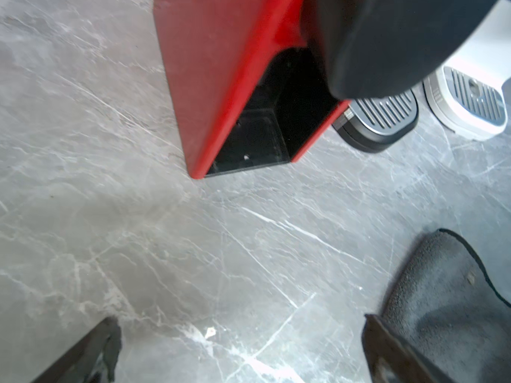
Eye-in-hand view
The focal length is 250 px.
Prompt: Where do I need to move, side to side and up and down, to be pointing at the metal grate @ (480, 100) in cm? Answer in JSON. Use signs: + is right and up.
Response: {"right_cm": 32.0, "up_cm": 3.4}

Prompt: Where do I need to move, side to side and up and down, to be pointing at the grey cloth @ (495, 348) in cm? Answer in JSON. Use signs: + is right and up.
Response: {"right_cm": 21.4, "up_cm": -12.2}

